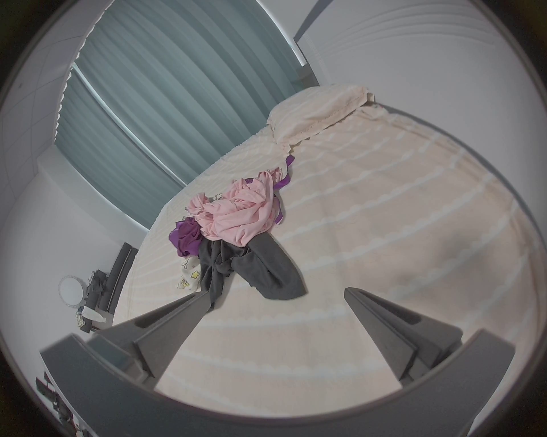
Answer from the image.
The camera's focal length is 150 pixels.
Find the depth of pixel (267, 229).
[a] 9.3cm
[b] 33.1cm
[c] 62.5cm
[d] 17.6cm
b
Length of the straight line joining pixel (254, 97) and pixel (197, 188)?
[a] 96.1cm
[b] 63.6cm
a
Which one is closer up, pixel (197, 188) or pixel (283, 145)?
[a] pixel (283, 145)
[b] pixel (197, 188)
a
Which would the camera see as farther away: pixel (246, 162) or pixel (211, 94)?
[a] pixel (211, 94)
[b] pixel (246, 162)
a
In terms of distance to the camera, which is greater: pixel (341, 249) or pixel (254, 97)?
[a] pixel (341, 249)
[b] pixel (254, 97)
b
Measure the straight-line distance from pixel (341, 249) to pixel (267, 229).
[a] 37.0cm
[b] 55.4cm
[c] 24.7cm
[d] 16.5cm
d
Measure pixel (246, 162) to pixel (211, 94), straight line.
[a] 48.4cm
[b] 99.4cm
b
